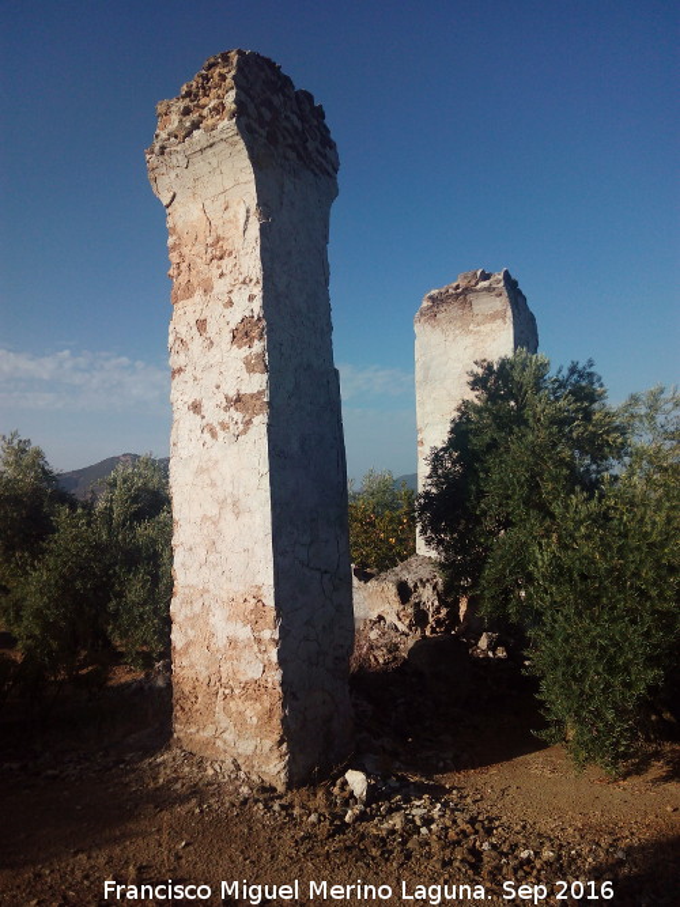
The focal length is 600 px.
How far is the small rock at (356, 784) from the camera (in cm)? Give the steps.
Edge pixels: (352, 769), (365, 803)
Actual size ≈ 27.9 cm
Size in the image = √((365 - 352)² + (803 - 769)²) = 36 px
Depth = focal length × actual size / size in the image = 600 × 27.9 / 36 = 465.0 cm
